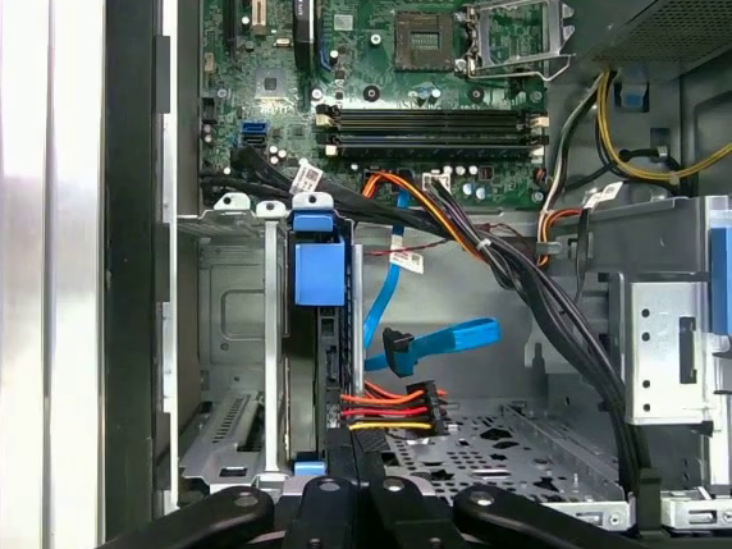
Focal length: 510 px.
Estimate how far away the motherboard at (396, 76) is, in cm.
36.2
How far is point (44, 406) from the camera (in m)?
0.37
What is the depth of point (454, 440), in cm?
31.3
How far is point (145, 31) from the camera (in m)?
0.20
